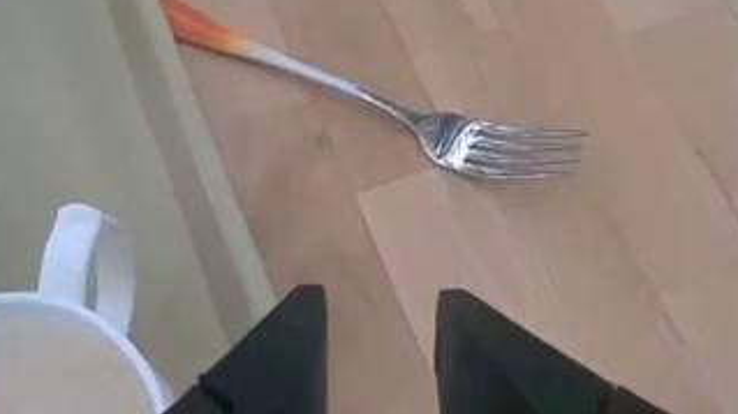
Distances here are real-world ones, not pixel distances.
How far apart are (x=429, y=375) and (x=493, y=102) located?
0.400 ft

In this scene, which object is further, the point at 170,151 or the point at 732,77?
the point at 732,77

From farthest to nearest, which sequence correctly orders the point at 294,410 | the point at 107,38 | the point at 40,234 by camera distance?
1. the point at 107,38
2. the point at 40,234
3. the point at 294,410

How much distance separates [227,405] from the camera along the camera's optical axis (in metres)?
0.07

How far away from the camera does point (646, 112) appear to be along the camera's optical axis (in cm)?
33.3

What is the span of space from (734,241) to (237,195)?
0.657 feet

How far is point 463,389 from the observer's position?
0.09 m

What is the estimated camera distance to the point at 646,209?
315 millimetres

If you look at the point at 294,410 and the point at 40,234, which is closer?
the point at 294,410

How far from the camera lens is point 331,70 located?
1.081ft

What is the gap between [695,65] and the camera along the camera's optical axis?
0.34 m

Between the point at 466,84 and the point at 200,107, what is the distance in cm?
11.5

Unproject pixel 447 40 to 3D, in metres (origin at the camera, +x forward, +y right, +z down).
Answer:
(0.341, 0.034, -0.074)

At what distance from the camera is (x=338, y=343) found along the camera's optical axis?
0.926 ft

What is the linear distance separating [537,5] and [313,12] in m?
0.10

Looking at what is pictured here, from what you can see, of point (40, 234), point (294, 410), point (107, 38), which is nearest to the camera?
point (294, 410)

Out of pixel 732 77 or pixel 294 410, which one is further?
pixel 732 77

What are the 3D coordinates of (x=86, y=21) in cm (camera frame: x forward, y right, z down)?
(32.8, -12.7, -8.3)

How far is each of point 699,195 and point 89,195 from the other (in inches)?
9.81

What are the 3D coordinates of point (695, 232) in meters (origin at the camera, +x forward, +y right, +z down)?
(0.313, 0.130, 0.010)

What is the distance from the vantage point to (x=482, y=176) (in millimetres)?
311

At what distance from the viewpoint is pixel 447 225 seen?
1.001 ft

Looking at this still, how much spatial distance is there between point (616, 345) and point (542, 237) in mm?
50
